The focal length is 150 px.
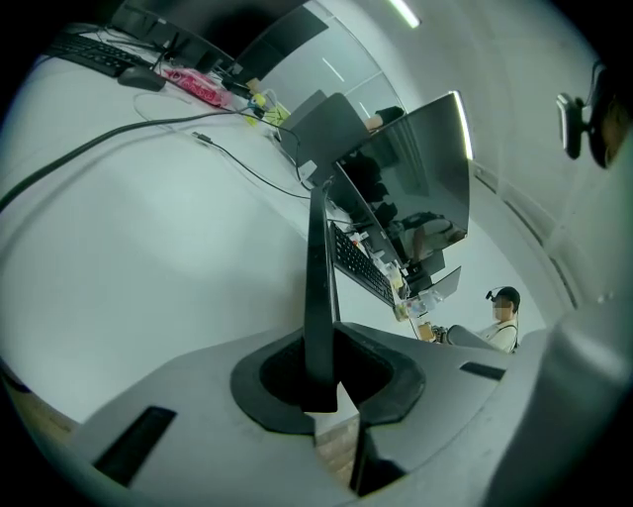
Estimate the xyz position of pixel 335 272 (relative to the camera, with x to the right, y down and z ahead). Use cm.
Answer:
(3.4, 4.3, 29.8)

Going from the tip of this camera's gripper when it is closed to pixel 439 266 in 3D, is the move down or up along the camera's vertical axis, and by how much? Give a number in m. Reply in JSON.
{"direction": "down", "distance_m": 0.091}

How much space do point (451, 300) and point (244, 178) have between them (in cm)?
300.8

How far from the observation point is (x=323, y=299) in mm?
97

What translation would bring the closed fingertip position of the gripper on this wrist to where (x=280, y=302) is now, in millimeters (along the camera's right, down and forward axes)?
(-50, 2, 45)

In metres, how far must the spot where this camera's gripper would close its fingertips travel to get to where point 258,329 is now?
0.065

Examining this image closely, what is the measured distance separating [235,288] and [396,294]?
87.1 centimetres

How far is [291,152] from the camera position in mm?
403

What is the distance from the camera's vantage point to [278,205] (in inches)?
9.90

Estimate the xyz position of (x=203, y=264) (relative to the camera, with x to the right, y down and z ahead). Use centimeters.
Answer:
(-9.8, 1.1, 10.8)

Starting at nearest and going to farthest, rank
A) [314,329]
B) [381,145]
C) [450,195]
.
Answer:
[314,329]
[381,145]
[450,195]

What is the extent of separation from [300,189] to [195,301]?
0.355m

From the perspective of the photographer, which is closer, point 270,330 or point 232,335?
point 232,335

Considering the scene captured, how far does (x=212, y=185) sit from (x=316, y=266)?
0.163 meters

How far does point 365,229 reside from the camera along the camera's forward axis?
569 mm

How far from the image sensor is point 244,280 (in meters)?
0.135

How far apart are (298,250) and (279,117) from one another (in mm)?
575

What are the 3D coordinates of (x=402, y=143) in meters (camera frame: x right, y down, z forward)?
(0.193, -0.252, 0.276)

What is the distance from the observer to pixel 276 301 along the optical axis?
15.1 centimetres

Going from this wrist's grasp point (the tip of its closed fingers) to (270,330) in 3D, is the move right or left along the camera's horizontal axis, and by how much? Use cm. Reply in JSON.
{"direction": "left", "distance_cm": 5.3}

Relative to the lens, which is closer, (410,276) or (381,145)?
(381,145)

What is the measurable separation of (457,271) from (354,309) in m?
1.027

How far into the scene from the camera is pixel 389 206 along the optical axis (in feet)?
1.366

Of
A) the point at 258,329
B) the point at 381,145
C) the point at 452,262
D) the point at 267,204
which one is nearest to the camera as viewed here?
the point at 258,329

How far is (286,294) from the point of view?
16.7cm

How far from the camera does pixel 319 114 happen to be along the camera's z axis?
329 millimetres
